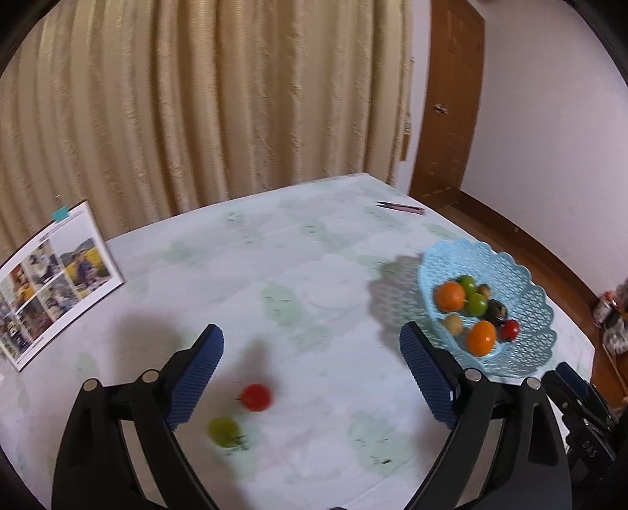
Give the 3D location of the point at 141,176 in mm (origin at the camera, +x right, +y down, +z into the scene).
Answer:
(-505, -247, 560)

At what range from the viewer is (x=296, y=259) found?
34.5cm

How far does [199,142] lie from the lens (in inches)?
23.79

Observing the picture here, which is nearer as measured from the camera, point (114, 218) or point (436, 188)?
point (114, 218)

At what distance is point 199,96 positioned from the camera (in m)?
0.501

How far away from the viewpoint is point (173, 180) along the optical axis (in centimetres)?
63.6

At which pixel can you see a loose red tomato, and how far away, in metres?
(256, 397), 0.177 metres

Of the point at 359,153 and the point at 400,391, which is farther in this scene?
the point at 359,153

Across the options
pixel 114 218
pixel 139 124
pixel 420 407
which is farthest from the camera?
pixel 114 218

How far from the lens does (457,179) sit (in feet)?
6.728

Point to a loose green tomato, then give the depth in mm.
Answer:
(225, 432), 149 mm

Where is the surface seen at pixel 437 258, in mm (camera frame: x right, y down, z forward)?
(167, -1, 289)

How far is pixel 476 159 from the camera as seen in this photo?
1.883m

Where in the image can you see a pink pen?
(400, 207)

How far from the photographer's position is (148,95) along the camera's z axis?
18.01 inches

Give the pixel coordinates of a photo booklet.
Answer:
(51, 283)

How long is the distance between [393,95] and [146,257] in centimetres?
109.5

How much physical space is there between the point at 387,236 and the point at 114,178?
2.642ft

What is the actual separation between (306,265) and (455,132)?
6.736 feet

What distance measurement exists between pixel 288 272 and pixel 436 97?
5.546 feet

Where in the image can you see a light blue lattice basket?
[522,271]

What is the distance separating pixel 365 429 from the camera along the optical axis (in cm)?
17.1
